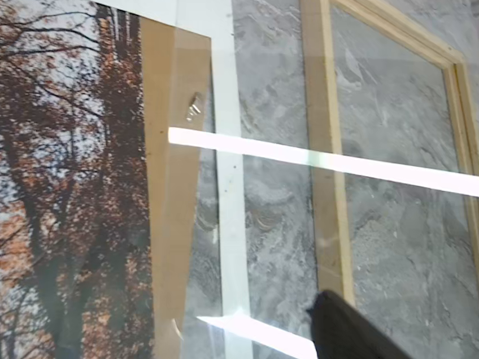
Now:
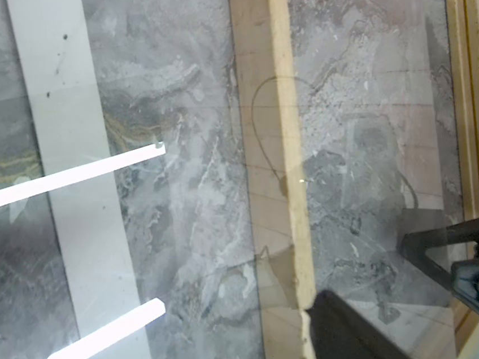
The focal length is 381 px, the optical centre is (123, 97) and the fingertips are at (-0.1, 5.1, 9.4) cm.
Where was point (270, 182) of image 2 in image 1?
[332, 275]
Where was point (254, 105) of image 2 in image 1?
[322, 223]
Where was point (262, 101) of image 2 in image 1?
[327, 221]
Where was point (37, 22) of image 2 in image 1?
[225, 156]
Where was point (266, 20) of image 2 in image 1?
[331, 176]
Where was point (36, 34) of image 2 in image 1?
[224, 162]
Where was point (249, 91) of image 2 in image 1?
[319, 215]
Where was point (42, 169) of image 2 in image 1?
[219, 224]
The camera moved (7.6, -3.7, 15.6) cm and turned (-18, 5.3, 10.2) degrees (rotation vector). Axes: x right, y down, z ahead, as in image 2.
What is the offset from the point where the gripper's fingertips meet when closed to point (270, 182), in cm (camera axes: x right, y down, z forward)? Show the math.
Same point in image 1: (332, 275)
Lens distortion: small, but non-square pixels can throw off triangulation
Depth ≈ 16.6 cm
Right of the camera ≈ 6.4 cm
Down from the camera ≈ 3.5 cm
From the fingertips = (right, down, depth) − fingertips = (6.4, 3.5, 16.6) − (-0.1, 5.1, 9.4) = (6.5, -1.6, 7.2) cm
If I closed now, would that point be between the fingertips? no
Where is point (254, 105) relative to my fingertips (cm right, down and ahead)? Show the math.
Same point in image 1: (322, 223)
Lens distortion: small, but non-square pixels can throw off triangulation
Depth ≈ 16.8 cm
Right of the camera = (x − centre x) × depth / focal length = (254 − 123) × 16.8 / 381 = 5.8 cm
Down from the camera = (y − centre y) × depth / focal length = (105 − 97) × 16.8 / 381 = 0.4 cm
From the fingertips = (right, down, depth) − fingertips = (5.8, 0.4, 16.8) − (-0.1, 5.1, 9.4) = (5.9, -4.7, 7.4) cm
If I closed now, would that point be between the fingertips? no
